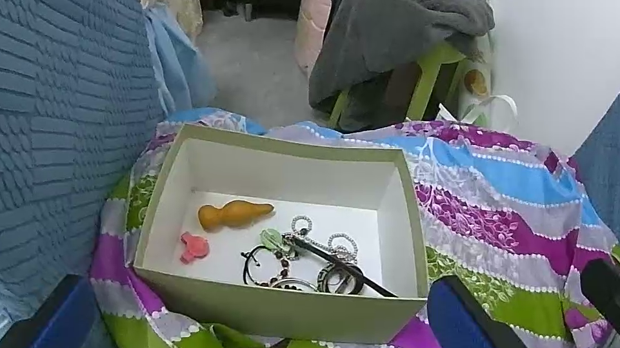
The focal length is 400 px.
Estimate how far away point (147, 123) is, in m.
0.48
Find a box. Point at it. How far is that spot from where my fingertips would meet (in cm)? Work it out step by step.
Where the fingertips would meet: at (259, 267), depth ≈ 13.1 cm
Box: at (360, 194), depth ≈ 46.0 cm
Ahead = object depth - fingertip depth = 46.0 - 13.1 = 32.9 cm
Right of the fingertips ≈ 11.9 cm
Down from the fingertips ≈ 0.1 cm
Total distance = √(ahead² + right² + down²) = √(32.9² + 11.9² + 0.1²) = 35.0 cm
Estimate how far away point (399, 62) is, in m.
0.85
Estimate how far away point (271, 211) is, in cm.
46.6
